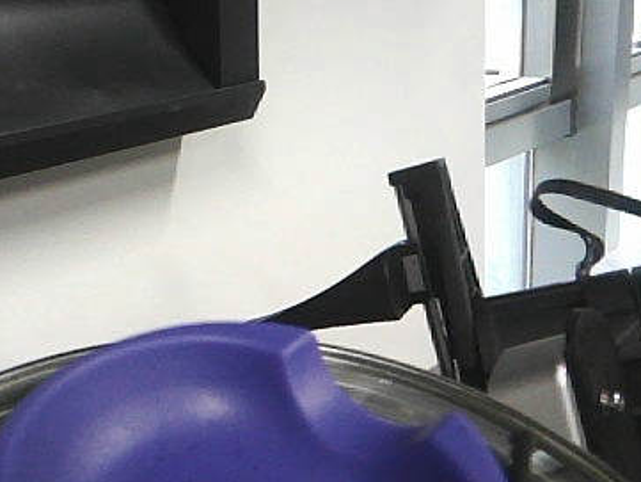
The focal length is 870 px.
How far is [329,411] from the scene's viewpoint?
0.119m

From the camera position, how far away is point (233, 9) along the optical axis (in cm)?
50.1

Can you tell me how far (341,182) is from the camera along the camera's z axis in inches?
28.39

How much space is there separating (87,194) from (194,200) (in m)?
0.089

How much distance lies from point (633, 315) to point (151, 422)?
218 millimetres

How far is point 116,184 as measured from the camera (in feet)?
1.789

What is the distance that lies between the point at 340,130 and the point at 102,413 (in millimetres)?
604

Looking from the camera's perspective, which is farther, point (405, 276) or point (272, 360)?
point (405, 276)

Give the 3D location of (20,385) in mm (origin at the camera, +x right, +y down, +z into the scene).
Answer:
(-64, 31, 181)

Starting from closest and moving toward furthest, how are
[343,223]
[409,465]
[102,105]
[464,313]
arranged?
[409,465], [464,313], [102,105], [343,223]

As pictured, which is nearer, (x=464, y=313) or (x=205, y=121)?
(x=464, y=313)

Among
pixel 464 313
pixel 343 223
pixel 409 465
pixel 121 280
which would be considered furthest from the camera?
pixel 343 223

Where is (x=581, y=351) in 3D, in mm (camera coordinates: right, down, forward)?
(68, 29, 236)

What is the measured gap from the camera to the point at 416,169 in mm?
312

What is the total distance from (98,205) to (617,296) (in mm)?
336

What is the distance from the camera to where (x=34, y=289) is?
0.511 m

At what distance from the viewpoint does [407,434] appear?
0.115 meters

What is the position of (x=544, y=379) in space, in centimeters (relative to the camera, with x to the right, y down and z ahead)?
(5.8, 3.6, 23.4)

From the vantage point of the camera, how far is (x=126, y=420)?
11.5 cm

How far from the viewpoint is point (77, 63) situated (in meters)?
0.461

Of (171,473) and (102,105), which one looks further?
(102,105)
